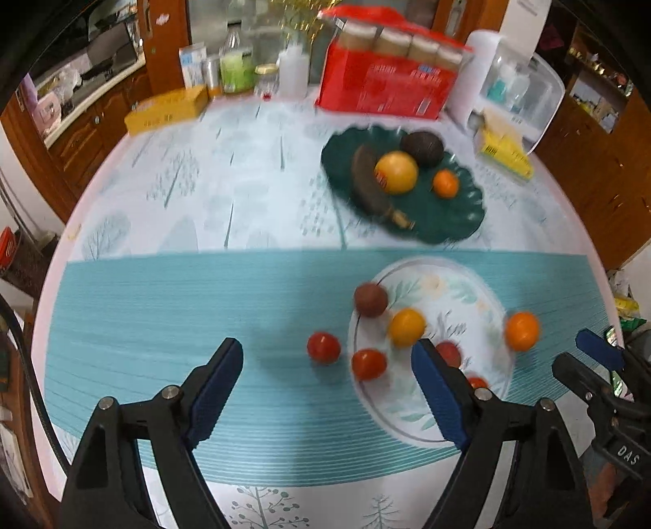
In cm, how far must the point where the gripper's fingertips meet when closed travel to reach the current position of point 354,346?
9.5

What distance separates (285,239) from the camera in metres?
0.263

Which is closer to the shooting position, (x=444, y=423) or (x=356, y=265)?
(x=444, y=423)

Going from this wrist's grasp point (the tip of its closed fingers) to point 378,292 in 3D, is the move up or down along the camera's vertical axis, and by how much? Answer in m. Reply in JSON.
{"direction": "up", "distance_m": 0.021}

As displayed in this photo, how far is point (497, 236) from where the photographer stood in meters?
0.304

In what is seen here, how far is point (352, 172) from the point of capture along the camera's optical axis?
27.9 centimetres

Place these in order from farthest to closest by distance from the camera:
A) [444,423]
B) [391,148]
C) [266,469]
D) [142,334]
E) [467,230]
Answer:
[391,148] > [467,230] > [142,334] > [266,469] > [444,423]

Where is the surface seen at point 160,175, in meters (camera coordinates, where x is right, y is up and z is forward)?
(-0.252, 0.155, 0.302)

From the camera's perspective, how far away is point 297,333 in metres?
0.218

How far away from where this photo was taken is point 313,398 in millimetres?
193

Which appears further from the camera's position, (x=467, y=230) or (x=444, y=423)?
(x=467, y=230)

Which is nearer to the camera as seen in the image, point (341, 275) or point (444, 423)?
point (444, 423)

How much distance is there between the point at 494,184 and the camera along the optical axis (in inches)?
14.51

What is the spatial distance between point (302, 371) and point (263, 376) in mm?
34

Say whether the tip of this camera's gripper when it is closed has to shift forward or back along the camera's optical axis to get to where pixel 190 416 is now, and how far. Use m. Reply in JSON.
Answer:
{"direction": "back", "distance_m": 0.068}

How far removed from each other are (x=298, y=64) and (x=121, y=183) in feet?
1.323

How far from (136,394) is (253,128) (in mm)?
424

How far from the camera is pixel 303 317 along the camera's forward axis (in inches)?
8.88

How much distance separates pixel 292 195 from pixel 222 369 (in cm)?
24.5

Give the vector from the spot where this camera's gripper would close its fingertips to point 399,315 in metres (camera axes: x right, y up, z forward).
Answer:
(0.066, 0.000, 0.079)

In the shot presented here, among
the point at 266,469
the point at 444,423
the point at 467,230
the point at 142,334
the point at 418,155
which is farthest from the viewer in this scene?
the point at 418,155

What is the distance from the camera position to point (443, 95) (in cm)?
38.1

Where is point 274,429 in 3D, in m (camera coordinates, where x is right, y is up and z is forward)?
(-0.041, -0.128, 0.177)

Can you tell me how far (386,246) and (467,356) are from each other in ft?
0.488

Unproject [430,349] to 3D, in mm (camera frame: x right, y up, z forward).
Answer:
(46, -32, 99)

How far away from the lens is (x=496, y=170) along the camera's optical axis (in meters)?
0.397

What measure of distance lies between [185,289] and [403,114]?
0.513m
